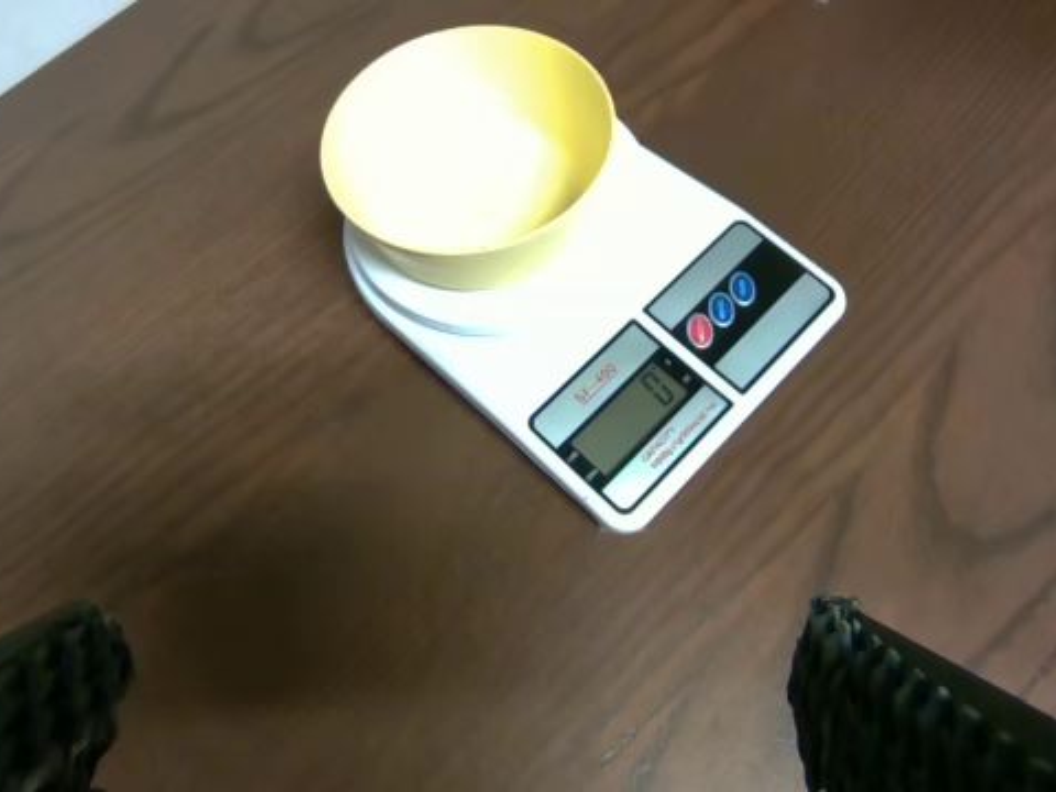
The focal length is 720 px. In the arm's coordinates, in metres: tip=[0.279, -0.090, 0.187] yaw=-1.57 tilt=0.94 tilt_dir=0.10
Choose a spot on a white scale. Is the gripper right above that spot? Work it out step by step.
White scale: at (619, 359)
Where the gripper would land: (531, 725)
Offset right in the picture: about 0.042 m
Offset up in the picture: about 0.140 m
Picture right, in the arm's axes = (cos(yaw), sin(yaw)) = (cos(-1.57), sin(-1.57)) = (0.001, -1.000)
Picture up, in the arm's axes = (-sin(yaw), cos(yaw)) = (1.000, 0.001)
Move = offset right * picture right + offset up * picture up = 0.042 * (0.001, -1.000) + 0.140 * (1.000, 0.001) = (0.140, -0.042) m
Target = tip + move = (0.279, -0.090) + (0.140, -0.042) = (0.419, -0.132) m
Length of the move = sqrt(0.140^2 + (-0.042)^2) = 0.146 m
Lined up (within 0.02 m)? 0.146 >= 0.02, so no
